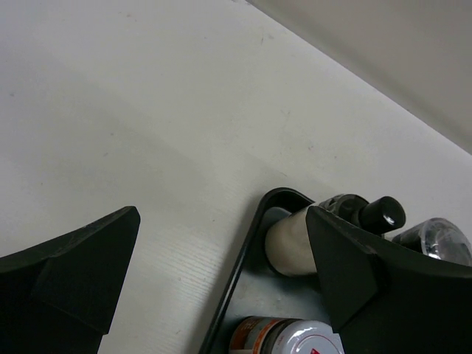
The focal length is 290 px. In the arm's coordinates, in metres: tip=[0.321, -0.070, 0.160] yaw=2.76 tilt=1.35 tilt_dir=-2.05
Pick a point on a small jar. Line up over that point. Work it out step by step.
Small jar: at (258, 335)
Spot straight below the gripper: (163, 261)
Gap right in the image ≈ 0.070 m
Gap up in the image ≈ -0.061 m
Image right, in the arm's axes = (cos(yaw), sin(yaw)) = (cos(2.76), sin(2.76)) = (-0.928, 0.372)
Image up, in the arm's axes = (-sin(yaw), cos(yaw)) = (-0.372, -0.928)
Move = gap right · image right + gap up · image up = 0.070 · (-0.928, 0.372) + (-0.061) · (-0.372, -0.928) = (-0.042, 0.083) m
Goal = tip + move = (0.321, -0.070) + (-0.042, 0.083) = (0.279, 0.013) m
Length of the move = √((-0.042)² + 0.083²) = 0.093 m
Lined up before moving (within 0.02 m)? 0.093 ≥ 0.02, so no
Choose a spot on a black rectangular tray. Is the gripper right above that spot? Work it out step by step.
Black rectangular tray: at (256, 291)
Spot straight below the gripper: (163, 261)
Gap right in the image ≈ 0.098 m
Gap up in the image ≈ -0.024 m
Image right, in the arm's axes = (cos(yaw), sin(yaw)) = (cos(2.76), sin(2.76)) = (-0.928, 0.372)
Image up, in the arm's axes = (-sin(yaw), cos(yaw)) = (-0.372, -0.928)
Move = gap right · image right + gap up · image up = 0.098 · (-0.928, 0.372) + (-0.024) · (-0.372, -0.928) = (-0.082, 0.059) m
Goal = tip + move = (0.321, -0.070) + (-0.082, 0.059) = (0.239, -0.011) m
Length of the move = √((-0.082)² + 0.059²) = 0.101 m
Lined up (within 0.02 m)? 0.101 ≥ 0.02, so no
